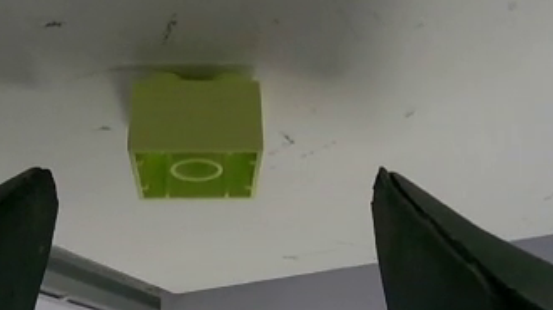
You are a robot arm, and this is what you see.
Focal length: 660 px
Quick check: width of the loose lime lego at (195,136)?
3.2 cm
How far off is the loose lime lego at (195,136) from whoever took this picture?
15.5 cm
